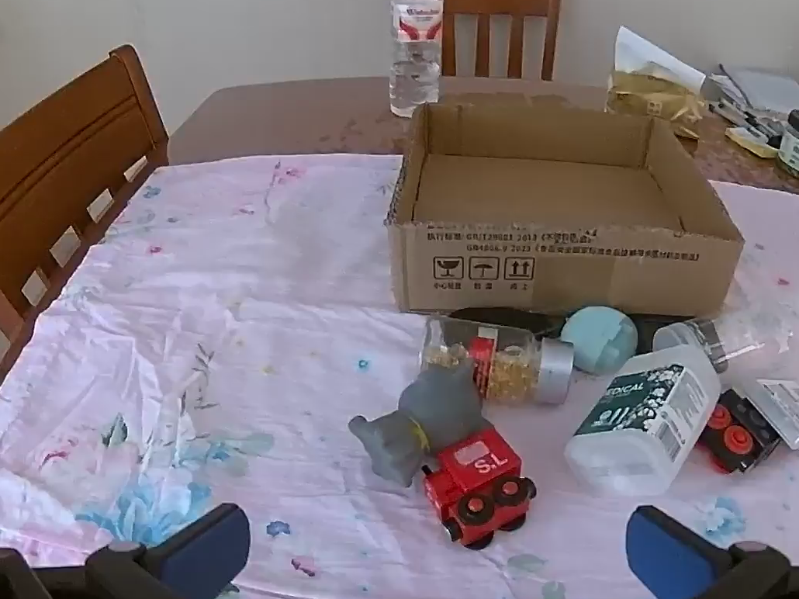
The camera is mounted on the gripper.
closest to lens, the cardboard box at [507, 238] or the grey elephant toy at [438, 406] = the grey elephant toy
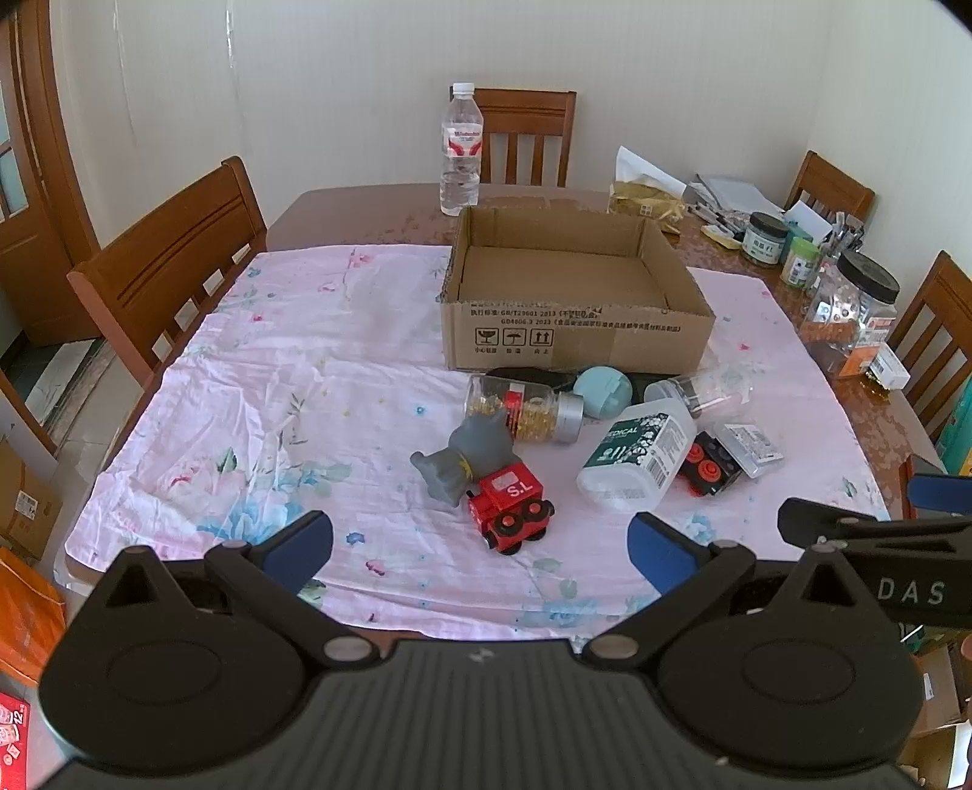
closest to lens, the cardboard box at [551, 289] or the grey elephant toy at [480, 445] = the grey elephant toy
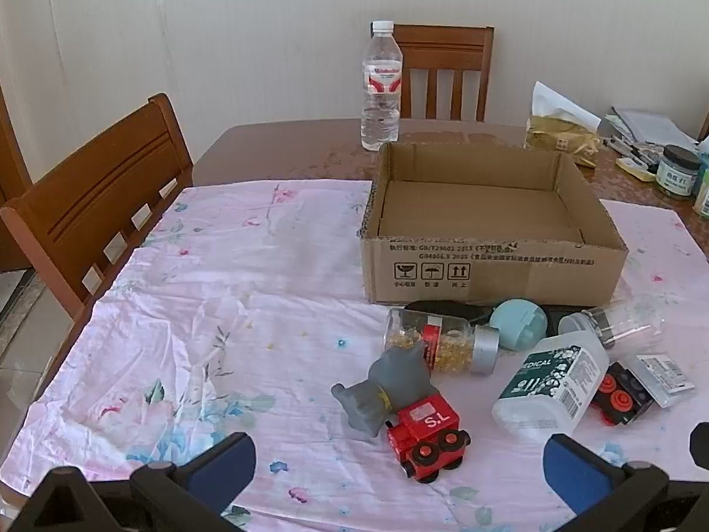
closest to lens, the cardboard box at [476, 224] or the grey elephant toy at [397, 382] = the grey elephant toy
